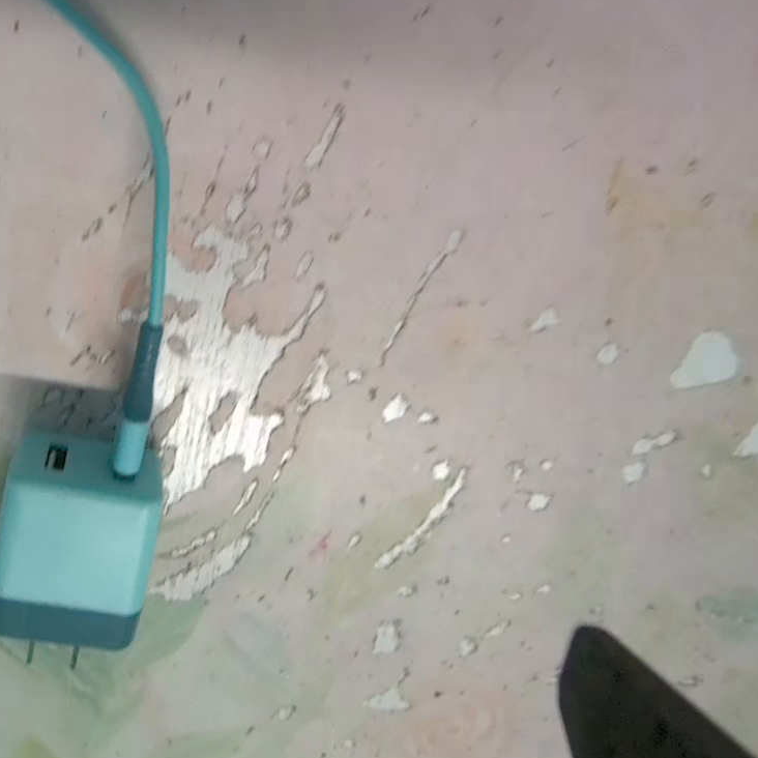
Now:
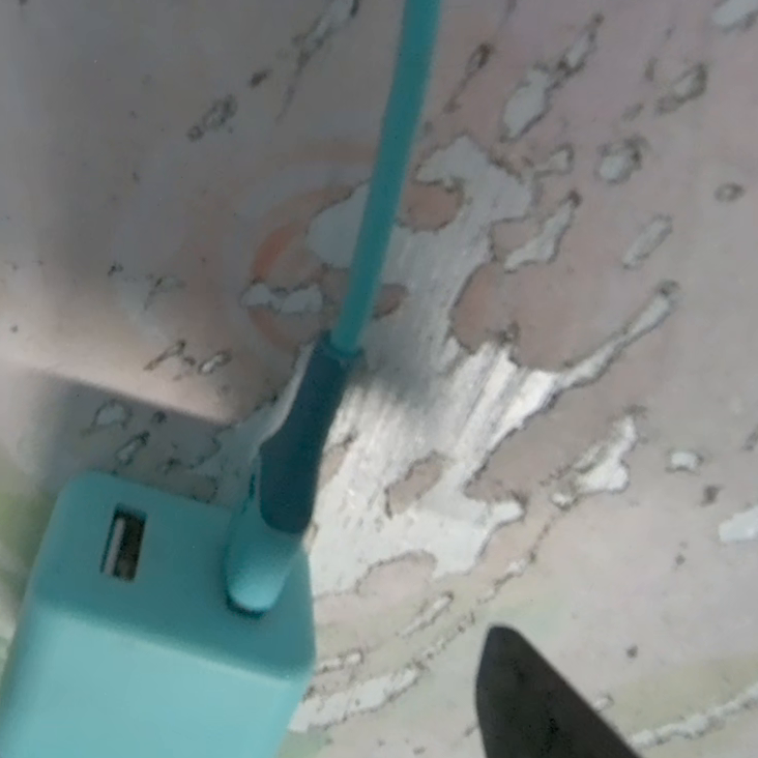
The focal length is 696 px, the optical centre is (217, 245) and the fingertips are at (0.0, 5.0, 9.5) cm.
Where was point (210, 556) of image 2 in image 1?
[104, 457]
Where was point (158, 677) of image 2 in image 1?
[80, 518]
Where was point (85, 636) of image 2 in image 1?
[39, 497]
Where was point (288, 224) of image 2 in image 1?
[136, 275]
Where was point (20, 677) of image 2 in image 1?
[10, 531]
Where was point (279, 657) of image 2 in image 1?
[143, 495]
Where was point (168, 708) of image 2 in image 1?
[91, 534]
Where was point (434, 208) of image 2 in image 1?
[204, 260]
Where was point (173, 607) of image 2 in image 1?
[85, 478]
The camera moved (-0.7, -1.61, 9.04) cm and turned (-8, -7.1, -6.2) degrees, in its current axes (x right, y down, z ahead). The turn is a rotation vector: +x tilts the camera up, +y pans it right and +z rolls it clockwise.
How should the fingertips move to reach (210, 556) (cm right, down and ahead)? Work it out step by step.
Same point in image 1: (104, 457)
Lens distortion: small
Corrected for the turn = (104, 457) rotated by (8, 7.1, 6.2) degrees = (177, 344)
Parallax in y = 344 - 556 = -212 px
Pixels from centre = 344 - 245 = 99 px
Depth = (focal length · move down - pixels from centre · move ahead) / parallax = (696 · (-1.61) - 99 · 9.04) / (-212) = (-1120.56 - 894.96) / (-212) = -2015.52 / (-212) = 9.5 cm
Right of the camera ≈ -0.1 cm
Down from the camera ≈ 4.0 cm
From the fingertips = (right, down, depth) - fingertips = (-0.1, 4.0, 9.5) - (0.0, 5.0, 9.5) = (-0.1, -1.0, 0.0) cm
Would closing now pinch that exact spot? yes
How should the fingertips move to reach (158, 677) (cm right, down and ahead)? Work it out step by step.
Same point in image 1: (80, 518)
Lens distortion: small
Corrected for the turn = (80, 518) rotated by (8, 7.1, 6.2) degrees = (150, 397)
Parallax in y = 397 - 677 = -280 px
Pixels from centre = 397 - 245 = 152 px
Depth = (focal length · move down - pixels from centre · move ahead) / parallax = (696 · (-1.61) - 152 · 9.04) / (-280) = (-1120.56 - 1374.08) / (-280) = -2494.64 / (-280) = 8.9 cm
Right of the camera ≈ -0.7 cm
Down from the camera ≈ 5.1 cm
From the fingertips = (right, down, depth) - fingertips = (-0.7, 5.1, 8.9) - (0.0, 5.0, 9.5) = (-0.7, 0.1, -0.6) cm
Would closing now pinch that exact spot? yes
